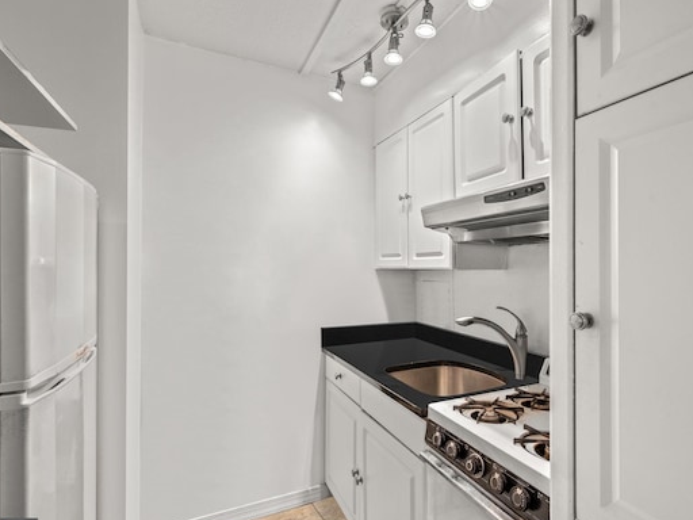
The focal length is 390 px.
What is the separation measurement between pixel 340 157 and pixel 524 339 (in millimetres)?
1540

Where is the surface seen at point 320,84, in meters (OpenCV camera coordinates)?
(-0.15, -1.08, 2.44)

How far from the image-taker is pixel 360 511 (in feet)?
6.02

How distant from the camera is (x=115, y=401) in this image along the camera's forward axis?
64.2 inches

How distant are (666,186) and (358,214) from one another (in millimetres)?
1998

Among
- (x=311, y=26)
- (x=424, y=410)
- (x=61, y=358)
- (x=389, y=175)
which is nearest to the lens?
(x=61, y=358)

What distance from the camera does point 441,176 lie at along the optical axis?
1833 millimetres

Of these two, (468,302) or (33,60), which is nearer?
(33,60)

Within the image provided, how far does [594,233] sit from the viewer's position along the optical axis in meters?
0.71

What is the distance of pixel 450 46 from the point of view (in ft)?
6.02

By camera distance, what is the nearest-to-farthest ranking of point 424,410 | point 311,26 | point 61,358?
1. point 61,358
2. point 424,410
3. point 311,26

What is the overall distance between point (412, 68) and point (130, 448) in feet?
7.61

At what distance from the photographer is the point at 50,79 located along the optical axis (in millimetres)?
1561

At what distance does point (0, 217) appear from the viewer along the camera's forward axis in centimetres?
85

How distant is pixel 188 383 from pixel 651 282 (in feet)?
6.98

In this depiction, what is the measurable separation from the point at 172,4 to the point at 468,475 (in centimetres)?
222

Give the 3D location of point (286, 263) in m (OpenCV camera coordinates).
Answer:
(-0.35, 0.02, 2.36)

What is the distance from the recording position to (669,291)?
59 cm

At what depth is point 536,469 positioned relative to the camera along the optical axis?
878 millimetres

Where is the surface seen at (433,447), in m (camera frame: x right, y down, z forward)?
(0.29, 0.62, 1.27)

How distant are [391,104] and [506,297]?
1331 mm

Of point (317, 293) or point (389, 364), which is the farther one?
point (317, 293)
